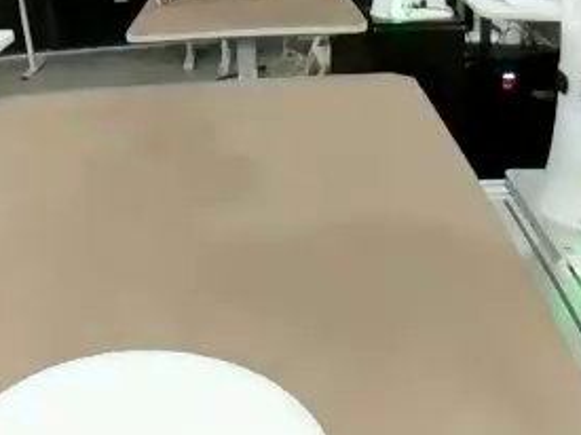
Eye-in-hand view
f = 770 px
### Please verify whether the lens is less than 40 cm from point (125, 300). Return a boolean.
false

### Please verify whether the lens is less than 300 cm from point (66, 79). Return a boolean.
false

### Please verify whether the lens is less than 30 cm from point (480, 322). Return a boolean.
false

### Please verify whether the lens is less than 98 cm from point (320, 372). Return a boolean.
true

